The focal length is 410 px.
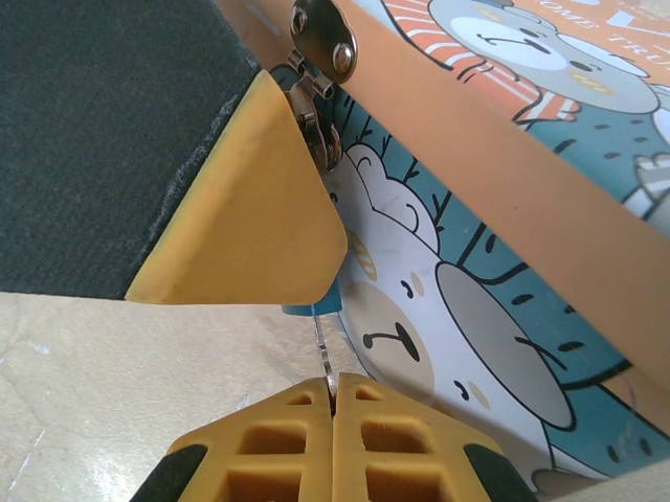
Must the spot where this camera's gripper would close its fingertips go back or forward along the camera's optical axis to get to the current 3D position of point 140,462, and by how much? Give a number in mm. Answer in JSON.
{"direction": "forward", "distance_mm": 63}

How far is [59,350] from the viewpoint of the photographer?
0.186 meters

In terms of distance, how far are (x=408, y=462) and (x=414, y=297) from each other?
0.030 m

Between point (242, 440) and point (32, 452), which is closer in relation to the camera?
point (242, 440)

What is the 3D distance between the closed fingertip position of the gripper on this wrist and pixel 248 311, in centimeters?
9.4

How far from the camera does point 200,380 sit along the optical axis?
169mm

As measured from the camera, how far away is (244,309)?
0.593 feet

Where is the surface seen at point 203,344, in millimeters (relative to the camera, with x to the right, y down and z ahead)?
(-55, 41, 176)

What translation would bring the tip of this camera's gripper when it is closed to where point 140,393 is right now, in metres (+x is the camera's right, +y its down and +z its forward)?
(-0.080, 0.026, 0.076)

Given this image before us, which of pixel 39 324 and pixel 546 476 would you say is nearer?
pixel 546 476

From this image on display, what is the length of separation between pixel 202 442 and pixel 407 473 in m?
0.032

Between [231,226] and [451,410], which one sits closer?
[231,226]

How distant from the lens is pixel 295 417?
73 mm

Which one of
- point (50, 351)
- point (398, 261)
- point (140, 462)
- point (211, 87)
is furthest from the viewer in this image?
point (50, 351)

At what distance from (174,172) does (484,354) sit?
57mm

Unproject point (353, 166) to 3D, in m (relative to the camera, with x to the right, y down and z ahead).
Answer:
(0.004, -0.017, 0.085)

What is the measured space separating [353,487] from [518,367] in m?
0.031

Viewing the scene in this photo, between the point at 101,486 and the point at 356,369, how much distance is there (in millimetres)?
107

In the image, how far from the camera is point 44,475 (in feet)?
0.527

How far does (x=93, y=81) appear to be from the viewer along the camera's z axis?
0.050 metres

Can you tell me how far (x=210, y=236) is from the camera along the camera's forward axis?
0.058 m

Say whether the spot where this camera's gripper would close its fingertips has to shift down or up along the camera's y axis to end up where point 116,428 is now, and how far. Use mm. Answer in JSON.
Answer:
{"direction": "down", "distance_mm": 39}

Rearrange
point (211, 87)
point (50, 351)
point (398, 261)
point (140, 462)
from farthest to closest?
point (50, 351)
point (140, 462)
point (398, 261)
point (211, 87)

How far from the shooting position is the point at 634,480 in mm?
130

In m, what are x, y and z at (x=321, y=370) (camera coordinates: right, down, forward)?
(-0.004, 0.048, 0.163)

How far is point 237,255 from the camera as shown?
0.062 meters

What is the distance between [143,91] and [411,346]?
6.7 cm
